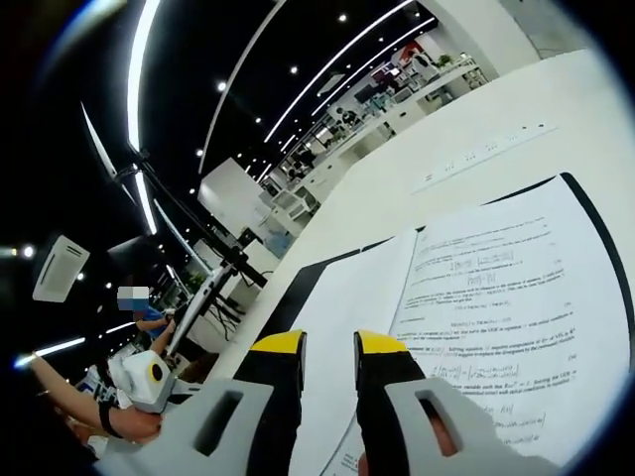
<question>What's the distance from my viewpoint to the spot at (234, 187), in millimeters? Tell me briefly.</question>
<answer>The distance between the lens and the spot at (234, 187) is 4319mm.</answer>
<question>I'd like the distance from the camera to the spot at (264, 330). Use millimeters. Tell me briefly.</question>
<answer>In this image, the depth of the spot at (264, 330) is roughly 360mm.</answer>
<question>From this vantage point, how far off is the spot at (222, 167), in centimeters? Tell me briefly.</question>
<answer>The distance from the camera to the spot at (222, 167) is 435.8cm.</answer>
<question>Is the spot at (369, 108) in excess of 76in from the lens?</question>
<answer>yes</answer>
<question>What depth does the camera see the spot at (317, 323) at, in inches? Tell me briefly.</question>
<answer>Along the camera's viewing axis, the spot at (317, 323) is 10.0in out.</answer>
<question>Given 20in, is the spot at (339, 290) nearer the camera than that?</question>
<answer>yes</answer>
